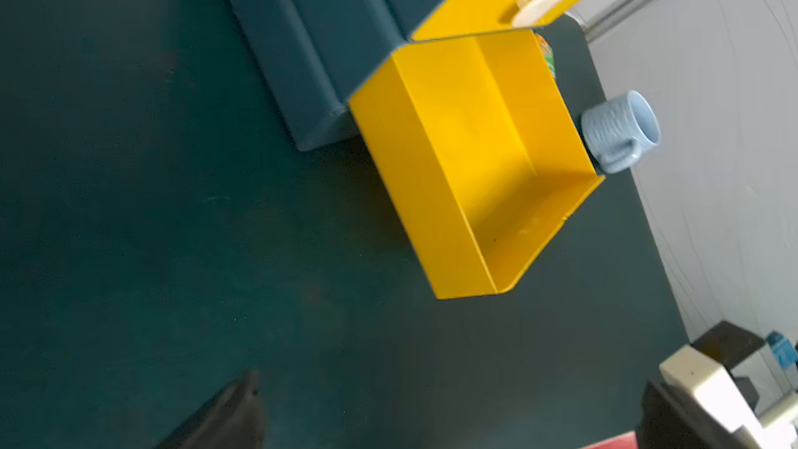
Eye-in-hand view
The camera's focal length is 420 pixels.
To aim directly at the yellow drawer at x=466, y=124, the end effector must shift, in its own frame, down.
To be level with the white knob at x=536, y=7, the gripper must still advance 25.0 centimetres.
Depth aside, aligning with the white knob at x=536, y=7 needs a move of 5.8 centimetres right and 5.3 centimetres up.
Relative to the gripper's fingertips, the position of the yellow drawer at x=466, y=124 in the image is higher.
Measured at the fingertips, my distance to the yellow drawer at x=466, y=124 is 29.2 centimetres.
